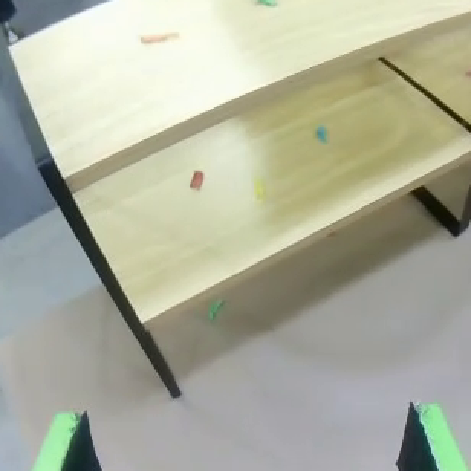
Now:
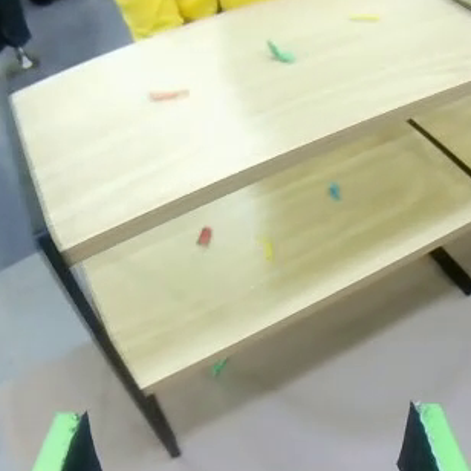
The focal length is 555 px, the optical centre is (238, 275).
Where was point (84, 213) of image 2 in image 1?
[83, 144]
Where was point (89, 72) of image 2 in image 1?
[82, 23]
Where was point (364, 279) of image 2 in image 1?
[352, 214]
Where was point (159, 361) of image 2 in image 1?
[158, 297]
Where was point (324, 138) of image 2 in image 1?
[308, 71]
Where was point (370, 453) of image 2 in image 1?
[365, 388]
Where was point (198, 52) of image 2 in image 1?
[186, 1]
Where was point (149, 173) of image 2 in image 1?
[143, 107]
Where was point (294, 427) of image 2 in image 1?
[289, 365]
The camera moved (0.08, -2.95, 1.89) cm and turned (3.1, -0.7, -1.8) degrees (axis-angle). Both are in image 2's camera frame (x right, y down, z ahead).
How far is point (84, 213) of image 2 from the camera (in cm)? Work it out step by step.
Same point in image 1: (83, 144)
Lens distortion: too large to triangulate
Depth ≈ 32.3 cm
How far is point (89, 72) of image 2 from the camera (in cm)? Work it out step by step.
Same point in image 1: (82, 23)
Lens distortion: too large to triangulate
Depth ≈ 41.9 cm
